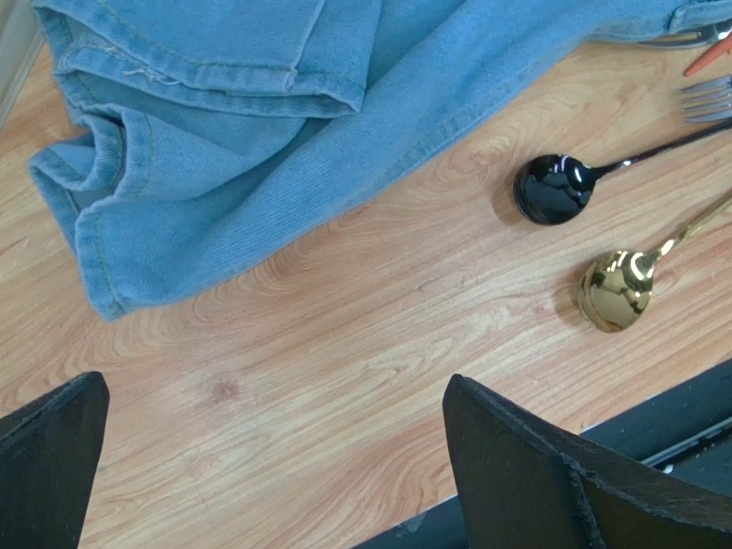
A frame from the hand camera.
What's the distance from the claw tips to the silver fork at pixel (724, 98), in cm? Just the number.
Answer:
34.0
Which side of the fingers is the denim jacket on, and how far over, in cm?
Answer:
left by 0.7
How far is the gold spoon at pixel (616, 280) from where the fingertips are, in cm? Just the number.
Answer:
24.9
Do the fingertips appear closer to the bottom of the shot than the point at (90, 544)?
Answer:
no
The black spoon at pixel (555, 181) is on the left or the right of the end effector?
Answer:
right
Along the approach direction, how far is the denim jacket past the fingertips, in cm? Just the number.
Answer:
20.0
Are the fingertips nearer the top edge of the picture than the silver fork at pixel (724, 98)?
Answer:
no
